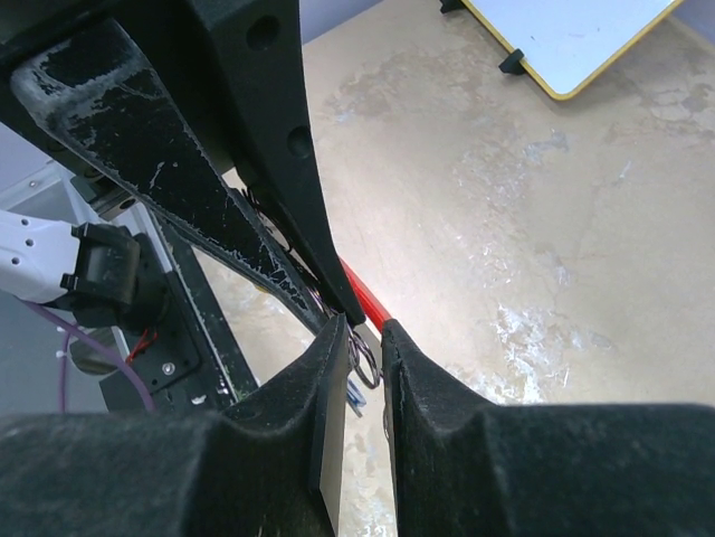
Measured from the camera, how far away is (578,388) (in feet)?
1.43

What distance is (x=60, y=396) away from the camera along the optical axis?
0.49 metres

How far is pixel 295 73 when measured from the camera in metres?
0.10

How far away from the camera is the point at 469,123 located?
56.4 centimetres

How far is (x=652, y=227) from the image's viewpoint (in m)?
0.48

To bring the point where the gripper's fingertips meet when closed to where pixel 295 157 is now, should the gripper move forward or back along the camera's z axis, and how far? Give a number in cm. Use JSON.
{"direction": "back", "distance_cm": 3.1}

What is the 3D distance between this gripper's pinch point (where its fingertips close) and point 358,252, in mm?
374

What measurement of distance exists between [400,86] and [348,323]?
518 mm

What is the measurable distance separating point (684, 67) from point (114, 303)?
0.72 m

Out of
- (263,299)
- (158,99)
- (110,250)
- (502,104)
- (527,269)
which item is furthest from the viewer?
(502,104)

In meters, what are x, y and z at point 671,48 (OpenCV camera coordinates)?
(0.399, -0.293, 0.563)

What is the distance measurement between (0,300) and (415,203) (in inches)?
21.38

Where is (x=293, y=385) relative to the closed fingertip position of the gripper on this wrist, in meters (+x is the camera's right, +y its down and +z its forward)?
(-0.012, 0.005, -0.066)

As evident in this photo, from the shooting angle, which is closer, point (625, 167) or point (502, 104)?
point (625, 167)

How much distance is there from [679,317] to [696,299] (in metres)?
0.03

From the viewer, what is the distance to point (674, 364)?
431mm

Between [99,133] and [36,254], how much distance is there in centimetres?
34.9

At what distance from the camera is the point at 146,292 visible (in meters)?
0.48

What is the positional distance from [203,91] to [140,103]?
30mm

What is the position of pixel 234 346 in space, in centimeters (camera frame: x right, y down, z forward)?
(-15.0, 8.2, 50.2)

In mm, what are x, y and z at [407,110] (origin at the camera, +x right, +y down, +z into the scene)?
(57, -219, 585)

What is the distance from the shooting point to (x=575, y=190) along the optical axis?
0.51 meters

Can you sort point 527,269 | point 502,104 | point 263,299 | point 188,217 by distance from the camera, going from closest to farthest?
point 188,217 < point 527,269 < point 263,299 < point 502,104

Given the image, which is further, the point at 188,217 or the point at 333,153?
the point at 333,153

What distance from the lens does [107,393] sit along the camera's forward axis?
1.614ft

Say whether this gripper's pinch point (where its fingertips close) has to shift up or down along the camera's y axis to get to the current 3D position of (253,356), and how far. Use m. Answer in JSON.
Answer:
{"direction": "down", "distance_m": 0.076}
